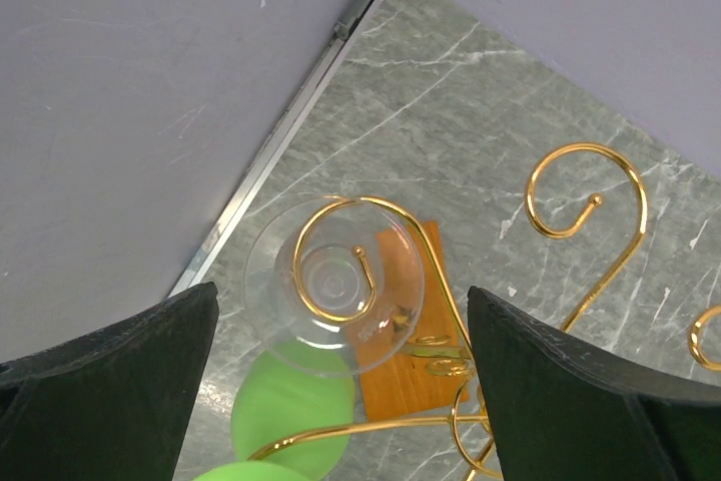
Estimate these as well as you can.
forward reach from the gripper tips to the orange wooden board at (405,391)	0.099 metres
the orange wooden board left-right relation to gripper	right
